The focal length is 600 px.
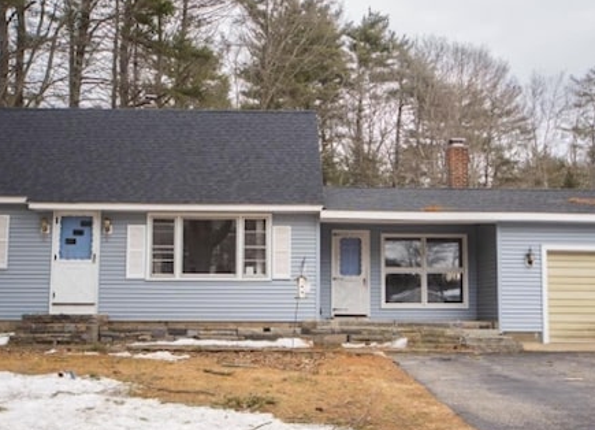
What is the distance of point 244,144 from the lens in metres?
13.7

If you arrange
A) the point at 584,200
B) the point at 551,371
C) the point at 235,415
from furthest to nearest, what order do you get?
the point at 584,200
the point at 551,371
the point at 235,415

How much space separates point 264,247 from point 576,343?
6655 mm

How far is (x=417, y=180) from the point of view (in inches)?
1028

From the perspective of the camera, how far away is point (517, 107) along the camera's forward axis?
89.9ft

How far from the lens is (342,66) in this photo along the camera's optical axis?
24.9 m

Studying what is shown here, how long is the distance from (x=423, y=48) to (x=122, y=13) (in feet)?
45.2

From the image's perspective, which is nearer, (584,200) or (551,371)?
(551,371)

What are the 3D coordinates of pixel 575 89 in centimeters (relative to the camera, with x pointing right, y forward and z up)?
(1336, 2928, 601)

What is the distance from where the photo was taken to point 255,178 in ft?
41.1

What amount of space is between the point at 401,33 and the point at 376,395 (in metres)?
23.4

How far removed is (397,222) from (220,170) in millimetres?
4031

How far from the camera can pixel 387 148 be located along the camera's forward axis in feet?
87.9

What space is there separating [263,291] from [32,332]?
4.45 m

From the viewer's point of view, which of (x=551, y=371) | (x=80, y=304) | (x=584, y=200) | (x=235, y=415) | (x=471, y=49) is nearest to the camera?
(x=235, y=415)

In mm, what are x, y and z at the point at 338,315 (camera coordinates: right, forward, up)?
(919, 13358, -2266)

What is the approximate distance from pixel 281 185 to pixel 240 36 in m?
13.6

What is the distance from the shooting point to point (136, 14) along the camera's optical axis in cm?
2004

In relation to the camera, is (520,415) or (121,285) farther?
(121,285)

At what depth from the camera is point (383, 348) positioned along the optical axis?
11036mm

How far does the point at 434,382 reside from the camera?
7.68m

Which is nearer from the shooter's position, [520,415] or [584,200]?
[520,415]

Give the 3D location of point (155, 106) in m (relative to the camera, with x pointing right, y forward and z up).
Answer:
(-5.02, 21.02, 3.82)
